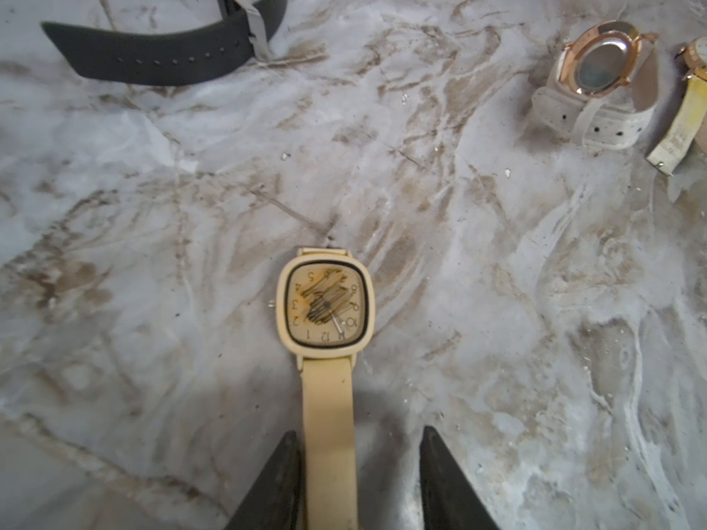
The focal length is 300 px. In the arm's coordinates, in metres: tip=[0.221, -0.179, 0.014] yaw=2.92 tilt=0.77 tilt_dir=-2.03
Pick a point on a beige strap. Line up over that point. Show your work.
Beige strap: at (329, 415)
Going straight down, the gripper lands at: (355, 445)
Offset right in the picture ≈ -0.009 m
Offset up in the picture ≈ 0.010 m
Picture right, in the arm's axes = (cos(yaw), sin(yaw)) = (cos(2.92), sin(2.92)) = (-0.976, 0.220)
Picture up, in the arm's axes = (-sin(yaw), cos(yaw)) = (-0.220, -0.976)
Move = offset right * picture right + offset up * picture up = -0.009 * (-0.976, 0.220) + 0.010 * (-0.220, -0.976) = (0.007, -0.012) m
Goal = tip + move = (0.221, -0.179) + (0.007, -0.012) = (0.228, -0.191) m
Distance to move = sqrt(0.007^2 + (-0.012)^2) = 0.014 m
Lined up already (within 0.02 m)? 0.014 < 0.02, so yes
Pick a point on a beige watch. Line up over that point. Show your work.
Beige watch: at (325, 304)
Going straight down, the gripper lands at: (355, 445)
Offset right in the picture ≈ -0.010 m
Offset up in the picture ≈ 0.042 m
Picture right, in the arm's axes = (cos(yaw), sin(yaw)) = (cos(2.92), sin(2.92)) = (-0.976, 0.220)
Picture up, in the arm's axes = (-sin(yaw), cos(yaw)) = (-0.220, -0.976)
Move = offset right * picture right + offset up * picture up = -0.010 * (-0.976, 0.220) + 0.042 * (-0.220, -0.976) = (0.001, -0.043) m
Goal = tip + move = (0.221, -0.179) + (0.001, -0.043) = (0.222, -0.222) m
Distance to move = sqrt(0.001^2 + (-0.043)^2) = 0.043 m
Lined up already (within 0.02 m)? 0.043 >= 0.02, so no
